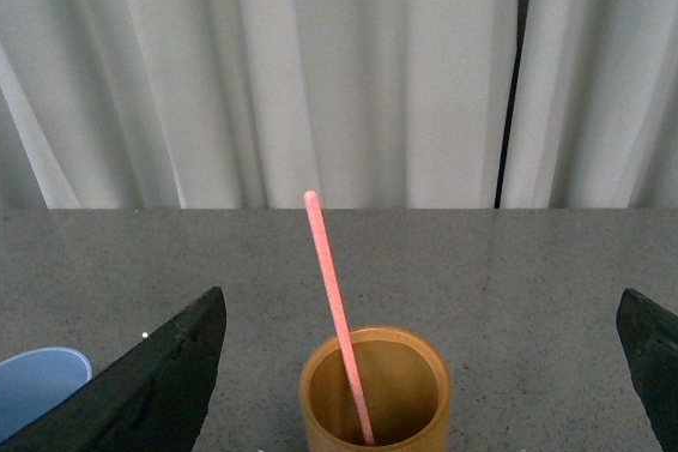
[INFO] the blue cup offset from gripper (L/R): 22.7 cm to the left
[INFO] the blue cup offset from the fingertips along pointing direction: 12.5 cm
